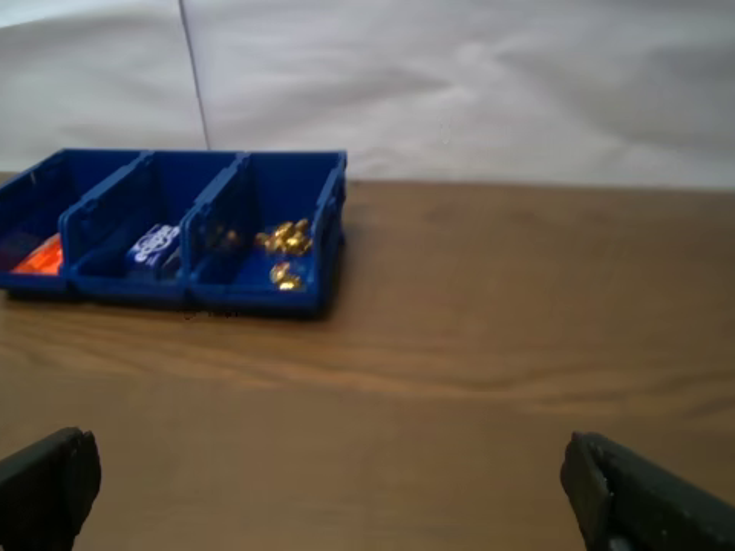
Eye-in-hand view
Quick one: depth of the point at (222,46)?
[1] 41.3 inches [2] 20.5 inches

[2]

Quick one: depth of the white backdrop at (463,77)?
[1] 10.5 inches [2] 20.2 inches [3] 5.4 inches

[2]

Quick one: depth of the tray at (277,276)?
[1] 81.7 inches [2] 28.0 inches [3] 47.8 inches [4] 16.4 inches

[4]

